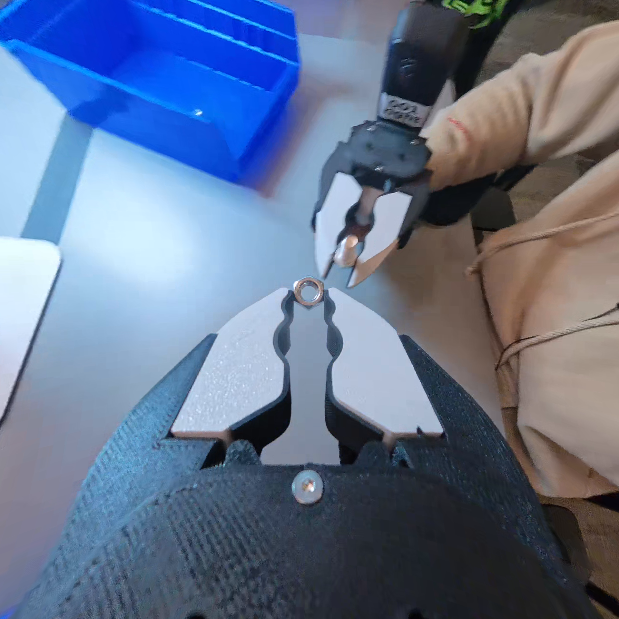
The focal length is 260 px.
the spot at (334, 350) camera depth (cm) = 10.5
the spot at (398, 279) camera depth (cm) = 35.4
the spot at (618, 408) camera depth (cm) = 22.1
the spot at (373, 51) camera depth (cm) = 47.7
